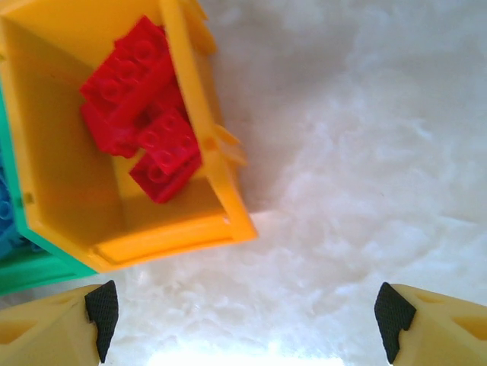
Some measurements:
The orange bin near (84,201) is located 0.157 metres from the end effector's fingertips.
